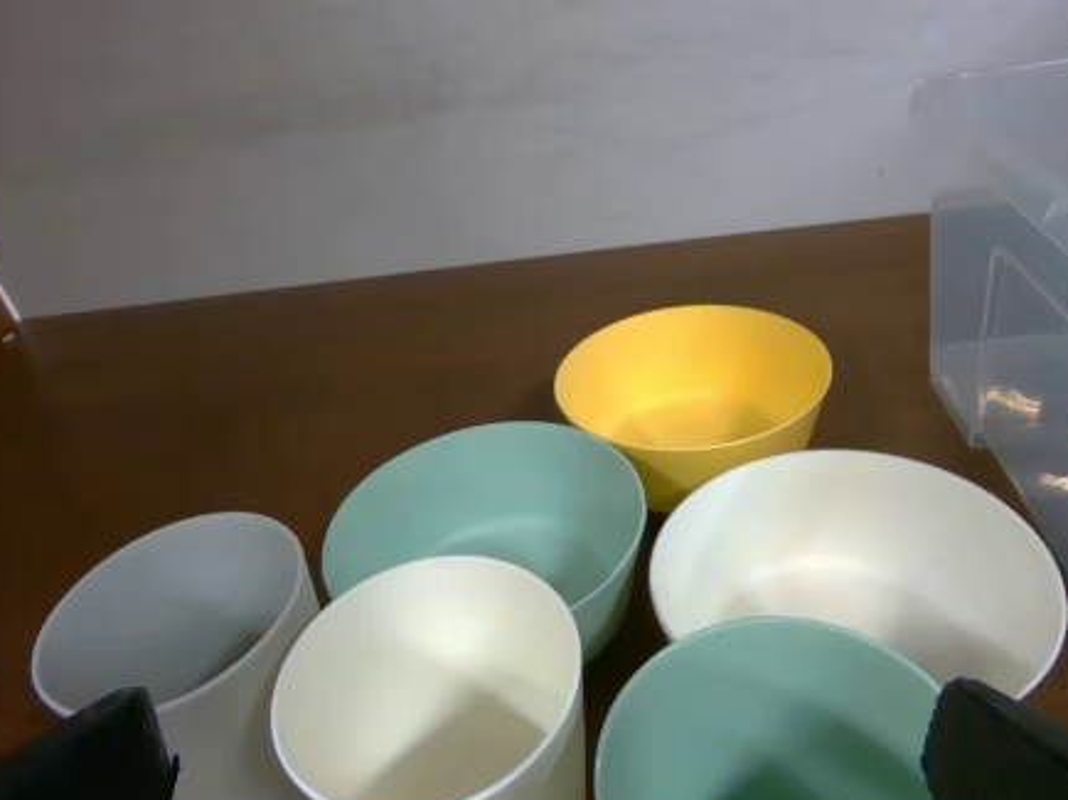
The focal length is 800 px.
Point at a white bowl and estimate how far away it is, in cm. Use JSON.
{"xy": [835, 537], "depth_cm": 29.6}
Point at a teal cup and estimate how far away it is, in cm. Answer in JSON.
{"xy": [518, 491], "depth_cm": 34.5}
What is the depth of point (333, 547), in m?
0.29
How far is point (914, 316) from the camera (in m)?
0.45
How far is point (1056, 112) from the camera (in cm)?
33.8
